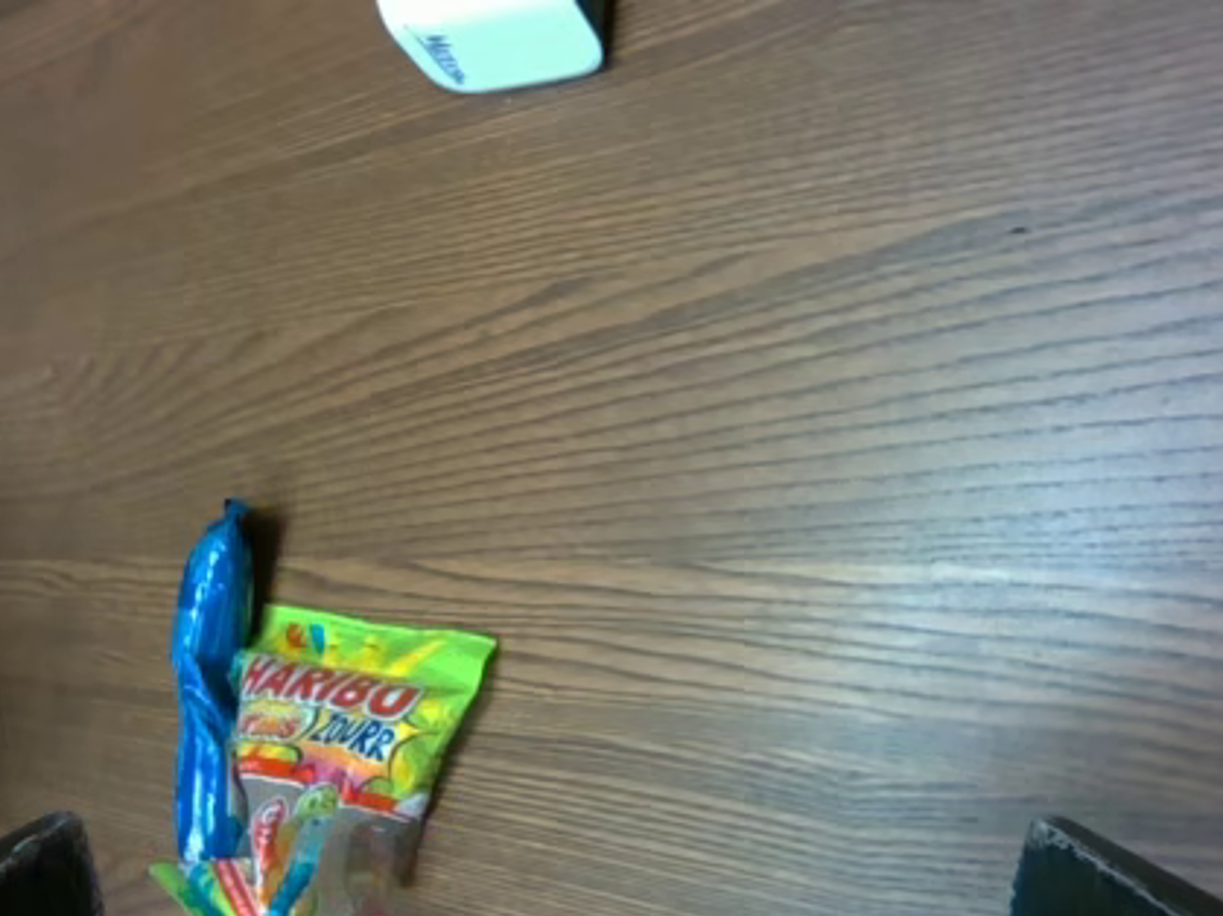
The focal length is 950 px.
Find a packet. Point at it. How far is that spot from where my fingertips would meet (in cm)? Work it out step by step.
Where the fingertips would meet: at (546, 868), depth: about 9.5 cm
Packet: at (354, 687), depth: about 40.2 cm
Forward = object depth - fingertip depth = 40.2 - 9.5 = 30.7 cm
Right of the fingertips: about -8.2 cm
Down from the fingertips: about 3.6 cm
Distance = sqrt(forward^2 + right^2 + down^2) = sqrt(30.7^2 + (-8.2)^2 + 3.6^2) = 32.0 cm
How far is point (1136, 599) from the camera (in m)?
0.293
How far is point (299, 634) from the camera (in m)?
0.456
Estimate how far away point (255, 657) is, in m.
0.452
